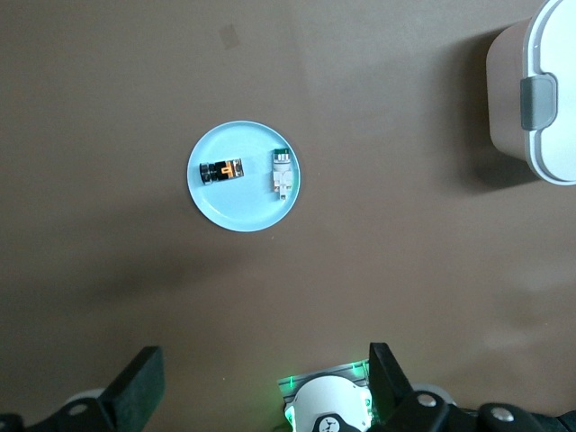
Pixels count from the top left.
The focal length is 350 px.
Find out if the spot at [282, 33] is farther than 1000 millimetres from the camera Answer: Nope
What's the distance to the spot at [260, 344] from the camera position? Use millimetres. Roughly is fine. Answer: 697 millimetres
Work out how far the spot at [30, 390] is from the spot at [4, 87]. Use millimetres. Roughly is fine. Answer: 587 millimetres
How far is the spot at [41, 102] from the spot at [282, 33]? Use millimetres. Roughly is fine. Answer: 389 millimetres
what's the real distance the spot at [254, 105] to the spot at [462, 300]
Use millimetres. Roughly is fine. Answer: 537 millimetres
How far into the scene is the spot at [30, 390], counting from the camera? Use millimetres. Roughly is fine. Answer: 709 millimetres
